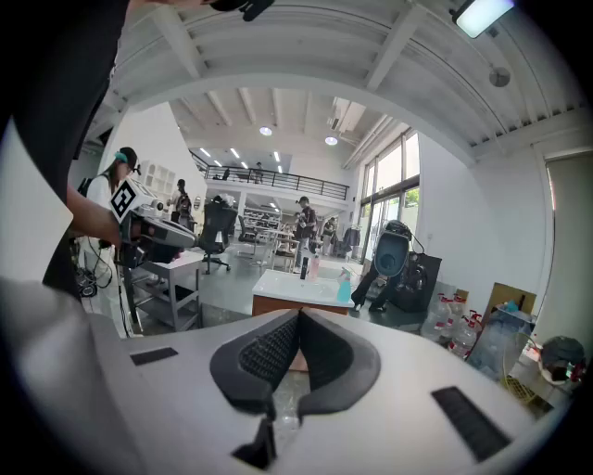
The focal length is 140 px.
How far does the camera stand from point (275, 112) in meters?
5.67

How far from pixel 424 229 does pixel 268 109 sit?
332.53 inches

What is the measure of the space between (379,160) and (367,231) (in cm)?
319.3

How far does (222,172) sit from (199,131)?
3.43 metres

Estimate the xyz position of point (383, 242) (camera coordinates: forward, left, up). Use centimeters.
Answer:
(135.8, -90.0, -5.3)

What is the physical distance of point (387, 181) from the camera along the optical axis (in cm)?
451.3

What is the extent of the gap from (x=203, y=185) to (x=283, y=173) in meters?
4.34

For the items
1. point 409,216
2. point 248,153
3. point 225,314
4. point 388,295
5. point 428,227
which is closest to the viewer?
point 225,314

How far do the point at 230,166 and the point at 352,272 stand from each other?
9.13m

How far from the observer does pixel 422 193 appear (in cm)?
247.0

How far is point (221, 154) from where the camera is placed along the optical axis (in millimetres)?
7631

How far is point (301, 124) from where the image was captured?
6.57 m

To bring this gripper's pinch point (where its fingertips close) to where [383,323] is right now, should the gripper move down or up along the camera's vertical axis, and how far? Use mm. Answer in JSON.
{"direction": "down", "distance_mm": 973}

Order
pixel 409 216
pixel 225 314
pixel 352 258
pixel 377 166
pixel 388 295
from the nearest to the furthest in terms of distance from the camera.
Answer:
pixel 225 314
pixel 388 295
pixel 409 216
pixel 377 166
pixel 352 258

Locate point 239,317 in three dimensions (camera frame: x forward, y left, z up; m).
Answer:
(1.261, 0.601, -0.819)

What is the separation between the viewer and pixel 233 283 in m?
1.95

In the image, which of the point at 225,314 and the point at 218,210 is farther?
the point at 218,210

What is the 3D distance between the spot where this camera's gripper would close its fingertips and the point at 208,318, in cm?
166.9

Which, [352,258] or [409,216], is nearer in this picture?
[409,216]

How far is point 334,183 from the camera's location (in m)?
7.70

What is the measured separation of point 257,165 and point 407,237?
891.0 cm

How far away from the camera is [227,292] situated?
1635 millimetres

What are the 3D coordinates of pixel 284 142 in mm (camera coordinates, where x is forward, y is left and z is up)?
(7358, 795, 5635)

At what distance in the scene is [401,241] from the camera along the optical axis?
1296 millimetres

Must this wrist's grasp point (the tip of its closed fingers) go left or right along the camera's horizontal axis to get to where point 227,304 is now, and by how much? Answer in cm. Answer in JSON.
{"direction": "left", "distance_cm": 78.1}

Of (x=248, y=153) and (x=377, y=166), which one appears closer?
(x=377, y=166)

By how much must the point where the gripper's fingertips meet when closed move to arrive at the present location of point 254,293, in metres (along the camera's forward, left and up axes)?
(0.694, 0.261, -0.288)
